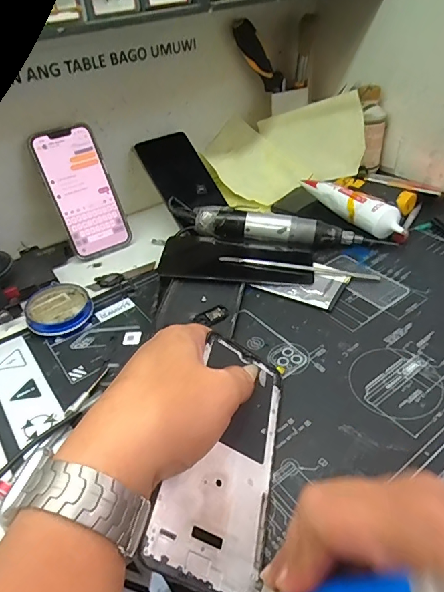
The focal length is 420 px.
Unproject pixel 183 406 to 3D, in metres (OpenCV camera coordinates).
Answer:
(-0.021, 0.060, 0.229)

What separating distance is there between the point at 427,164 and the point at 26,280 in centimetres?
54.5

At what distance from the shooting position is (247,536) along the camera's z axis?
0.252 metres

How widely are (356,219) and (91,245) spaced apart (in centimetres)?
31.9

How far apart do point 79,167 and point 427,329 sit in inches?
16.37

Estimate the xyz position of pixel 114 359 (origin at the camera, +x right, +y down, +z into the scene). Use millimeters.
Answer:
(-98, 58, 381)

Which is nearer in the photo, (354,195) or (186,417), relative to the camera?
(186,417)

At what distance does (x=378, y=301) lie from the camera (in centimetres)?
42.0

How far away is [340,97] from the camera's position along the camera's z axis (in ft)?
1.771

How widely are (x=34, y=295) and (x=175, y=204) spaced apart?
19.7 centimetres

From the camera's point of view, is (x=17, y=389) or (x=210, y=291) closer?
(x=17, y=389)

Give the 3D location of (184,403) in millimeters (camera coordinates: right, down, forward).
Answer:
(-20, 59, 231)

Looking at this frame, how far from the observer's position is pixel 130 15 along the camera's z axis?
0.367m

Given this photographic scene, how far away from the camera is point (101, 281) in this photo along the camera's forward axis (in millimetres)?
476

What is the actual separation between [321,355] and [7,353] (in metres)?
0.292

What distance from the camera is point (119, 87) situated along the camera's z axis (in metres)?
0.508

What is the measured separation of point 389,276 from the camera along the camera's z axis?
0.452 meters

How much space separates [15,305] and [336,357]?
1.050 feet

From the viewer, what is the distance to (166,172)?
21.80 inches

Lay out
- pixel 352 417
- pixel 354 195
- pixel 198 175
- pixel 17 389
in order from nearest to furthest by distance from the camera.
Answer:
pixel 352 417 < pixel 17 389 < pixel 354 195 < pixel 198 175

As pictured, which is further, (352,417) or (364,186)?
(364,186)

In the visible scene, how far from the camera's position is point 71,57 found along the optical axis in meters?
0.462

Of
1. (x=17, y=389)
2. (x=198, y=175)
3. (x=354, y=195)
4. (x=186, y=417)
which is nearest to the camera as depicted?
(x=186, y=417)
